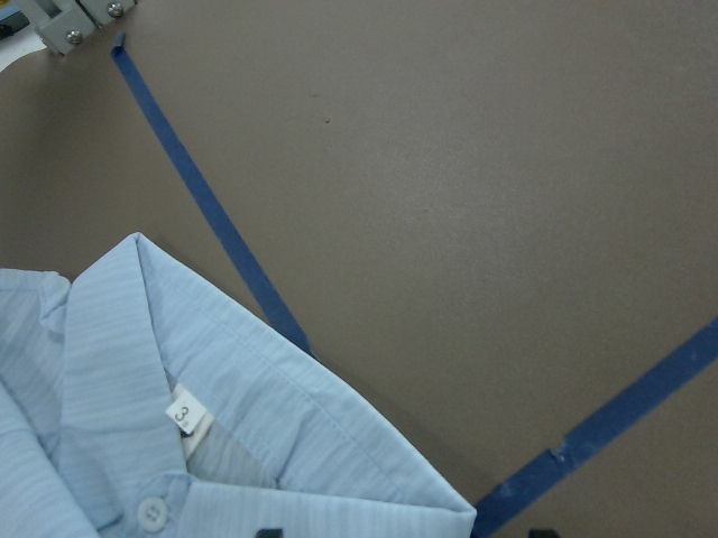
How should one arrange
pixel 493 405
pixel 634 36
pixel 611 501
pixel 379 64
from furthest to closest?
pixel 379 64
pixel 634 36
pixel 493 405
pixel 611 501

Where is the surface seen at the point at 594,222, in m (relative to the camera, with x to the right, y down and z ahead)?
(0.093, -0.018, 0.207)

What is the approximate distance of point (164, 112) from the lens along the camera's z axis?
308mm

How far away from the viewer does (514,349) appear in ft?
0.632

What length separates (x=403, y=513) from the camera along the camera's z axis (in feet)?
0.555

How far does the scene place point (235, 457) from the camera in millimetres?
200

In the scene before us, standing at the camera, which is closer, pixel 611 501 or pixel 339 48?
pixel 611 501

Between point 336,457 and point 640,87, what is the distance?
203 mm

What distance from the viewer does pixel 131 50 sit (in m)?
0.342

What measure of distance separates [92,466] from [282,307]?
0.100 m

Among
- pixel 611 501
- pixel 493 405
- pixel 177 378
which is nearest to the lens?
pixel 611 501

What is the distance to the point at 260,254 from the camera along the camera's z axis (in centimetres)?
24.4

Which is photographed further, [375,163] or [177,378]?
[375,163]

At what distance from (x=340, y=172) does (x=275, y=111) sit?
0.201ft

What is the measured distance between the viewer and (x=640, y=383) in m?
0.176

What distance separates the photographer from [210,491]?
0.191 m

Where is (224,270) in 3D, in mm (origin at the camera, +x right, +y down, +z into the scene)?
(-64, 2, 246)

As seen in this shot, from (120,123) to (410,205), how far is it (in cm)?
19.5

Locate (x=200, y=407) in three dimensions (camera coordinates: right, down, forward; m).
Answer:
(-0.065, 0.057, 0.212)

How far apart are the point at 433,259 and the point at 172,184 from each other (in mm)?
152

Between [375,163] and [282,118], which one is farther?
[282,118]

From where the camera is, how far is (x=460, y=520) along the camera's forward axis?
16.6cm

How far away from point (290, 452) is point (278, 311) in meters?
0.061
